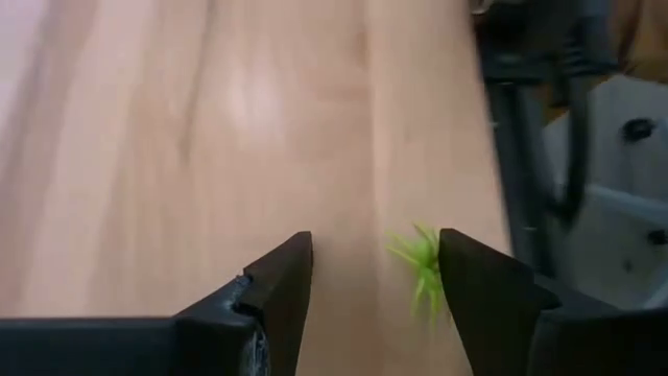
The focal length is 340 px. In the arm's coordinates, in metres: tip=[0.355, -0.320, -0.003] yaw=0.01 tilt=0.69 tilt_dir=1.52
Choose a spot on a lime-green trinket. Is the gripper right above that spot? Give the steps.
Lime-green trinket: at (420, 268)
Where the gripper would land: (368, 250)
Offset right in the image ~ 0.016 m
Offset up in the image ~ -0.006 m
Image right, in the arm's axes = (cos(yaw), sin(yaw)) = (cos(0.01), sin(0.01)) = (1.000, 0.010)
Image up, in the arm's axes = (-sin(yaw), cos(yaw)) = (-0.010, 1.000)
Move = offset right * image right + offset up * image up = 0.016 * (1.000, 0.010) + (-0.006) * (-0.010, 1.000) = (0.016, -0.006) m
Target = tip + move = (0.355, -0.320) + (0.016, -0.006) = (0.371, -0.326) m
Length of the move = sqrt(0.016**2 + (-0.006)**2) = 0.017 m
Lined up (within 0.02 m)? 0.017 < 0.02, so yes
